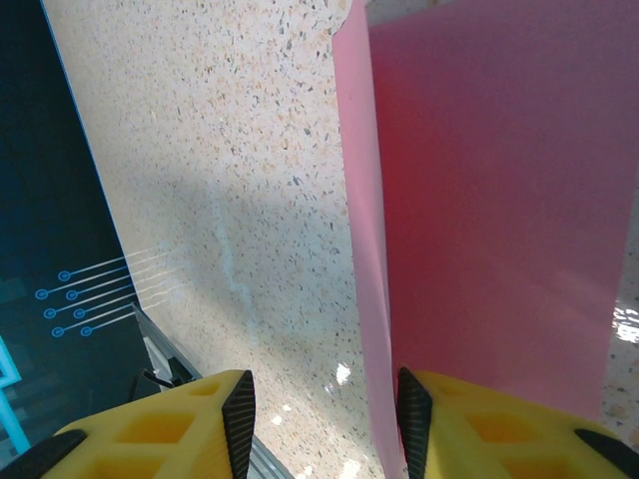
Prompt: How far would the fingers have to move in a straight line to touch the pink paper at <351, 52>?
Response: roughly 0.109 m

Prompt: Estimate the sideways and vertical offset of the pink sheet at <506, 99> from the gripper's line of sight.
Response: Shift it 0.046 m to the right and 0.061 m up.

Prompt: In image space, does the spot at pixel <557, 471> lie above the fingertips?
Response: No.

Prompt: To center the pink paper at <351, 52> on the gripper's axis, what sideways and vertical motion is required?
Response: The sideways and vertical offset from the gripper's axis to the pink paper at <351, 52> is 0.009 m to the right and 0.072 m up.

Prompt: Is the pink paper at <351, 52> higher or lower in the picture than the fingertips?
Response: In the picture, the pink paper at <351, 52> appears higher than the fingertips.

